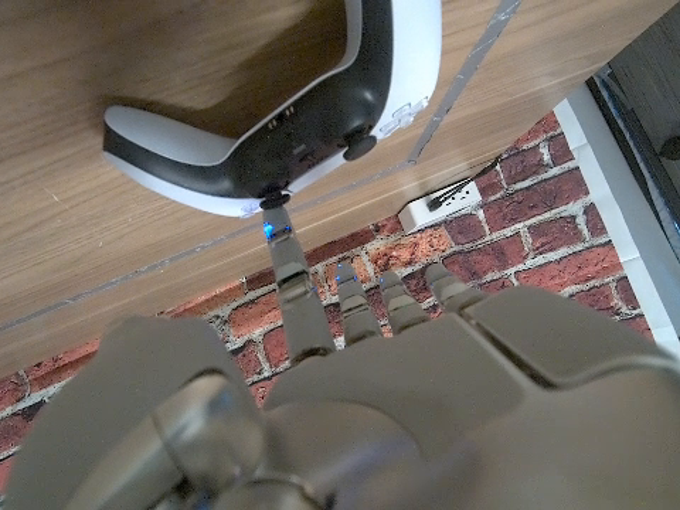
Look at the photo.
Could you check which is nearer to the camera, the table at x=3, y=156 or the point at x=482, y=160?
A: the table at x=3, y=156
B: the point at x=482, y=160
A: the table at x=3, y=156
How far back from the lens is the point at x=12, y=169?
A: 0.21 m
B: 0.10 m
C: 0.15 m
C: 0.15 m
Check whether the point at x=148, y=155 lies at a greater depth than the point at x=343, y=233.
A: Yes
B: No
B: No
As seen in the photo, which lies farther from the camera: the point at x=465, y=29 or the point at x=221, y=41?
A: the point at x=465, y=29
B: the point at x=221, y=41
A: the point at x=465, y=29
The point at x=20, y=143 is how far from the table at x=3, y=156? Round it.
0.01 m.
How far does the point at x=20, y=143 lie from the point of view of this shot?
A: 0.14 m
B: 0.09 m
A: 0.14 m
